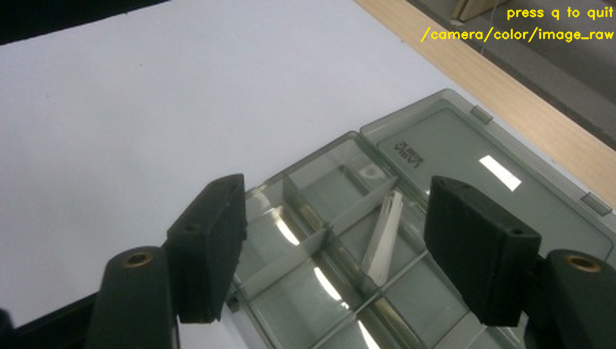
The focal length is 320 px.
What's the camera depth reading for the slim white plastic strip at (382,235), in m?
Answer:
0.211m or so.
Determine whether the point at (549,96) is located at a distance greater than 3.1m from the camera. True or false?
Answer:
False.
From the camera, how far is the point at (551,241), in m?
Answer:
The depth is 0.244m.
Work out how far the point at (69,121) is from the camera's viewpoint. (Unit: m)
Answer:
It's 0.271m away.
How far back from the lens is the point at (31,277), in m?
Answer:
0.205m, roughly.
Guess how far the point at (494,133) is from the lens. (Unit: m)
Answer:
That's 0.292m.
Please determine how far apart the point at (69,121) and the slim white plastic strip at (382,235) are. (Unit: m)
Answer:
Just about 0.277m.
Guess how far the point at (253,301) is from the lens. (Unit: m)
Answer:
0.206m.
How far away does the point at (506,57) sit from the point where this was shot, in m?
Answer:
1.441m or so.
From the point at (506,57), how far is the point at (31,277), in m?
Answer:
That's roughly 1.758m.
